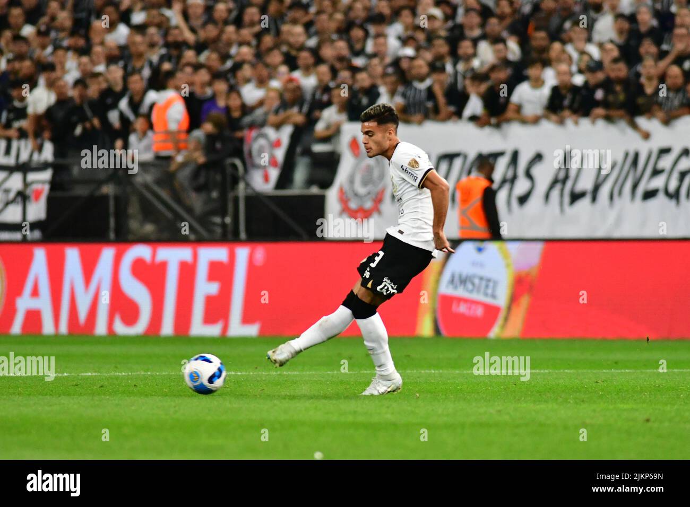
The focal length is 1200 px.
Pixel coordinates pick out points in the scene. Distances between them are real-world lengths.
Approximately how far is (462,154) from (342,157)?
1790 millimetres

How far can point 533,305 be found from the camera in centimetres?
1700

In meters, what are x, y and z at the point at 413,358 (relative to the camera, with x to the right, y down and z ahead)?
(0.81, 1.25, 14.23)

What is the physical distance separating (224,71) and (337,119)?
3.16 m

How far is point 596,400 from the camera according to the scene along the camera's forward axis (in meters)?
9.60

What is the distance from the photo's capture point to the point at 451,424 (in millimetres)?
8078

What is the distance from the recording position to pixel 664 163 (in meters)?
17.5

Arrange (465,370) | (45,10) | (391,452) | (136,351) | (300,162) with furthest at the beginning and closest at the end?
(45,10)
(300,162)
(136,351)
(465,370)
(391,452)

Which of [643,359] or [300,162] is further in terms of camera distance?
[300,162]

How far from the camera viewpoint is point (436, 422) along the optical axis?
8172mm

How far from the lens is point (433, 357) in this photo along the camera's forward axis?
47.2 feet

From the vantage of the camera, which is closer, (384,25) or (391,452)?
(391,452)

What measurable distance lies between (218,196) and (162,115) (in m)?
2.41

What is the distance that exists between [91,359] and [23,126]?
818 centimetres

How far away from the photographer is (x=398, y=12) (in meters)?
21.4

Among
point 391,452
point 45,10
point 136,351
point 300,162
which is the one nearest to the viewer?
point 391,452

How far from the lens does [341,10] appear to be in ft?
71.2

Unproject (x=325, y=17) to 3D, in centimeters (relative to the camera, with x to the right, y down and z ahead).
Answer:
(-35, -421, 2141)

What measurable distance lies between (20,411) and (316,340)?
2404mm

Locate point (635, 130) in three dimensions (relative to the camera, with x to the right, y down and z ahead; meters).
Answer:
(4.24, -1.80, 17.55)

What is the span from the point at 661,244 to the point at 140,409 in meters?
10.0

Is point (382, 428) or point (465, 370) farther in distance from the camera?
point (465, 370)

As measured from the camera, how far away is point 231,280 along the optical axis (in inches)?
691
